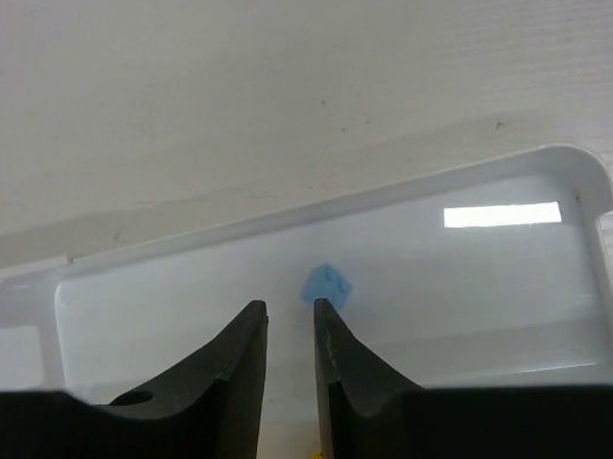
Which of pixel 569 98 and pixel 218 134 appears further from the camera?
pixel 218 134

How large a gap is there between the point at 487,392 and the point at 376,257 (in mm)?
164

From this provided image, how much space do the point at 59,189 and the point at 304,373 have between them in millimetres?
172

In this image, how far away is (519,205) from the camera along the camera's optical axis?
18.0 cm

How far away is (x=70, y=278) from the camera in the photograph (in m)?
0.244

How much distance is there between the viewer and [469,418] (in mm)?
31

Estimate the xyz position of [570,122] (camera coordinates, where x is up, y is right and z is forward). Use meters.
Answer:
(0.041, 0.102, 0.178)

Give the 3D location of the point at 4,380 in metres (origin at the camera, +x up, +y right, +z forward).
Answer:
(-0.088, -0.176, 0.260)

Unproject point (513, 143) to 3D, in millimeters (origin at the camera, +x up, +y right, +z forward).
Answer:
(34, 83, 184)

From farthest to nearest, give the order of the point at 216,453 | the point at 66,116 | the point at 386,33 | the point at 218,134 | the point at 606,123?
the point at 66,116
the point at 218,134
the point at 386,33
the point at 606,123
the point at 216,453

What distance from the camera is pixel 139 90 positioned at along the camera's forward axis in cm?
24.4

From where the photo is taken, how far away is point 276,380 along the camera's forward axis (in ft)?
0.674

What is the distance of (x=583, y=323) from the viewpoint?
0.170 metres

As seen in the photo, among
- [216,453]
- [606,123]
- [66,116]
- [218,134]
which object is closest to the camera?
[216,453]

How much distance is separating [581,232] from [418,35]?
105mm

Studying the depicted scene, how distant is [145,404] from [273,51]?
0.189 m

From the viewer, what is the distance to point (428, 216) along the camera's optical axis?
190 millimetres

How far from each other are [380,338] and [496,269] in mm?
54

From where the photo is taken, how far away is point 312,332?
0.202 metres

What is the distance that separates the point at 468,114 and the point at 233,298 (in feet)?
0.429

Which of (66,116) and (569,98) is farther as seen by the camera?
(66,116)

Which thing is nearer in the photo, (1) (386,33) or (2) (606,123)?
(2) (606,123)

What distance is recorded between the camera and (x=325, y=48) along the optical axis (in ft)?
0.697
